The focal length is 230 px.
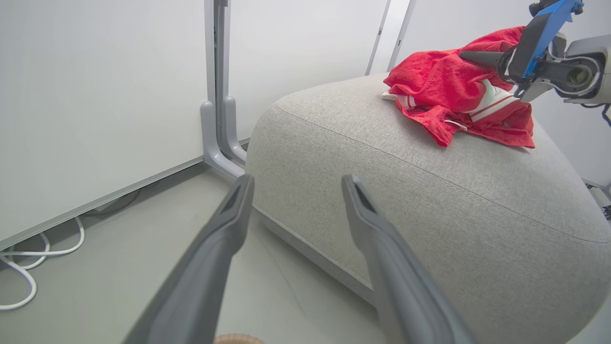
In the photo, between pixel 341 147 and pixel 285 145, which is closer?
pixel 341 147

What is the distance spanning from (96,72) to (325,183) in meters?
0.454

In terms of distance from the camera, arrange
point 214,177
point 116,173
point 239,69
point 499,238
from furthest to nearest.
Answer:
point 214,177
point 239,69
point 116,173
point 499,238

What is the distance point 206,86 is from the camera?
0.609 metres

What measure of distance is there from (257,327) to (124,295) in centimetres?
25.6

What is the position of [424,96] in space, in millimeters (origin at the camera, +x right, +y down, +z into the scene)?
(182, -107, 356)

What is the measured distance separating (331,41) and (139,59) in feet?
2.564

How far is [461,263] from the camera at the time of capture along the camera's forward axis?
281mm

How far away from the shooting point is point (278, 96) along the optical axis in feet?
2.881

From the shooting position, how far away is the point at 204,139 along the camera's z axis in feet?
2.223

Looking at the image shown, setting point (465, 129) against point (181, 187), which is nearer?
point (465, 129)

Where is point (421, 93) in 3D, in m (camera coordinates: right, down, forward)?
(0.178, -0.112, 0.358)

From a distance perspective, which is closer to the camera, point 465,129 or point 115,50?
point 465,129

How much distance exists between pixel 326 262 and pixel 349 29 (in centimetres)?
105.7

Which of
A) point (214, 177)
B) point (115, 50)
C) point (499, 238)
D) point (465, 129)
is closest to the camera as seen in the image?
point (499, 238)

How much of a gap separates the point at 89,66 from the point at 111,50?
47 millimetres

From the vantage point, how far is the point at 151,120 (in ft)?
1.723

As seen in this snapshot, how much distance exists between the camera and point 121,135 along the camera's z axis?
1.579ft

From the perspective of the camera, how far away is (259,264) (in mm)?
521

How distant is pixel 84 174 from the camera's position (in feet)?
1.484

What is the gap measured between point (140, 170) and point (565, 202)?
2.520ft

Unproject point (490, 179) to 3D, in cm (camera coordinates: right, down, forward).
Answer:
(22.8, 1.8, 28.3)

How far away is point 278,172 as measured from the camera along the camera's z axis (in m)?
0.420
